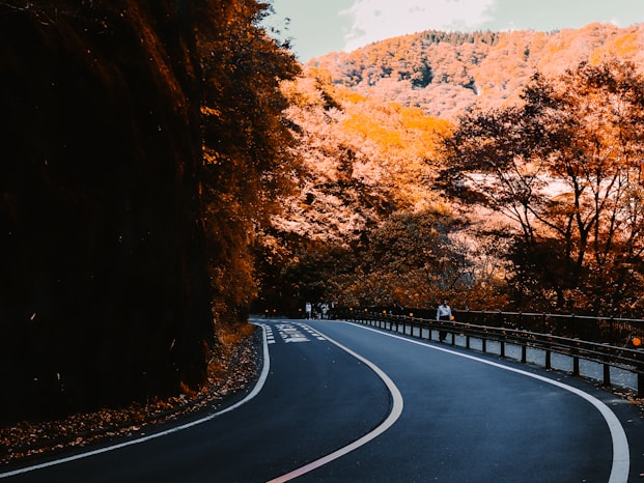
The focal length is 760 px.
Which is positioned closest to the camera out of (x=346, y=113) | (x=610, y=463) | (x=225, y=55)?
(x=610, y=463)

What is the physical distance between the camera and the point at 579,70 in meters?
30.3

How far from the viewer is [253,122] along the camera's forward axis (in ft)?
77.7

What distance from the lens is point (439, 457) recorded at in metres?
9.40

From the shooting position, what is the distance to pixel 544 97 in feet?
100

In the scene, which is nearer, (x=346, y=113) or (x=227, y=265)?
(x=227, y=265)

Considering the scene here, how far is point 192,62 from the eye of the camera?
19990 millimetres

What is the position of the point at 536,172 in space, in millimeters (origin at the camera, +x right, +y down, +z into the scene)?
(9040, -2902, 31077)

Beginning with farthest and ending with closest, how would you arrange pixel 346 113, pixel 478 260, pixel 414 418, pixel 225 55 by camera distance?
1. pixel 346 113
2. pixel 478 260
3. pixel 225 55
4. pixel 414 418

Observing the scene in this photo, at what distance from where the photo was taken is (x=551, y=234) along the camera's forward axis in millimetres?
34861

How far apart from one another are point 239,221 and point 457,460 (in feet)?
54.6

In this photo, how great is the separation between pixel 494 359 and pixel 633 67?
1465 centimetres

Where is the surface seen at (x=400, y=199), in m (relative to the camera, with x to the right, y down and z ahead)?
(6.40, -3.41, 60.80)

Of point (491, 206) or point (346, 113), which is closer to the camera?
point (491, 206)

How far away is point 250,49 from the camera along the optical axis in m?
23.9

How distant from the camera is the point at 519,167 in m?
31.4

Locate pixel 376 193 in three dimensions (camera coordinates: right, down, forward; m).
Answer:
(4.59, -4.02, 62.55)

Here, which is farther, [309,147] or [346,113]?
[346,113]

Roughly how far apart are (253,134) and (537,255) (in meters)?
14.5

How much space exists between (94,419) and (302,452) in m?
4.57

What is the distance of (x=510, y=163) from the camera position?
3098 cm

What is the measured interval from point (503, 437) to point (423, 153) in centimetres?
5280

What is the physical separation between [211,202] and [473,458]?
15.4m
